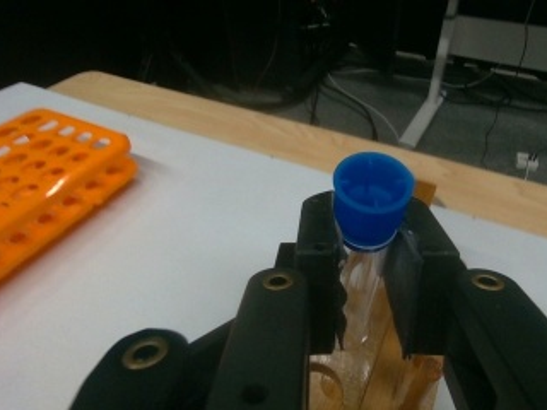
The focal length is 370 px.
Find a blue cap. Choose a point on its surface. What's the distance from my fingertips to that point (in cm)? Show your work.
Where the fingertips would meet: pixel (353, 226), depth ≈ 11.2 cm
Blue cap: pixel (373, 181), depth ≈ 7.4 cm
Forward = object depth - fingertip depth = 7.4 - 11.2 = -3.8 cm
Right of the fingertips ≈ 0.1 cm
Down from the fingertips ≈ -1.1 cm
Total distance = sqrt(forward^2 + right^2 + down^2) = sqrt((-3.8)^2 + 0.1^2 + (-1.1)^2) = 4.0 cm
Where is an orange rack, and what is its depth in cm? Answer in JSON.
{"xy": [48, 164], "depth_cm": 29.4}
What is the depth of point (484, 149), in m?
1.45
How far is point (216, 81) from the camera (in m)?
1.56
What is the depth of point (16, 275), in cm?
27.6
